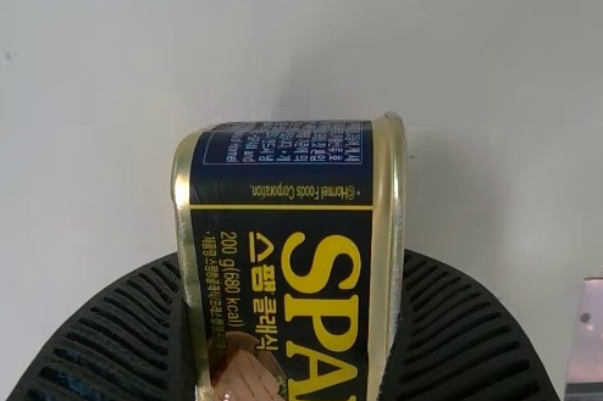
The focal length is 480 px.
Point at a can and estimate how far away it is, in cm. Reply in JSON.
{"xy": [289, 205], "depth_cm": 9.2}
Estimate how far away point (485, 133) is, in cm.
17.6
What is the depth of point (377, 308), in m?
0.098
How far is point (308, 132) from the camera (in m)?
0.098
